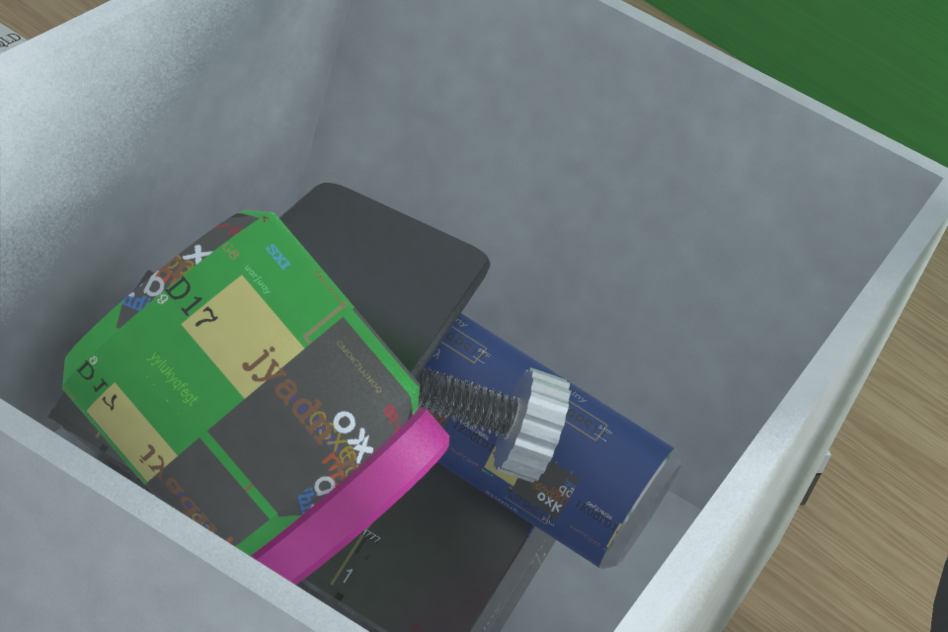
1. does the jar at [256, 397] sit further than 0.83 m away from the lens
no
2. does the spot at pixel [418, 74] sit further than 2 m away from the lens
no
3. does the spot at pixel [624, 145] sit further than 1.1 m away from the lens
no
4. does the spot at pixel [158, 211] sit further than 0.4 m away from the lens
yes
5. does the spot at pixel [31, 365] sit further than 1 m away from the lens
no
6. does the spot at pixel [886, 316] sit further than 1 m away from the lens
no
7. What's the length of the vector from the spot at pixel [414, 95] to the jar at [256, 397] in meters?
approx. 0.372 m
8. When you look at this picture and think about how far things are from the camera, which would you say is nearer, the spot at pixel [414, 95] or the spot at pixel [357, 338]?
the spot at pixel [357, 338]
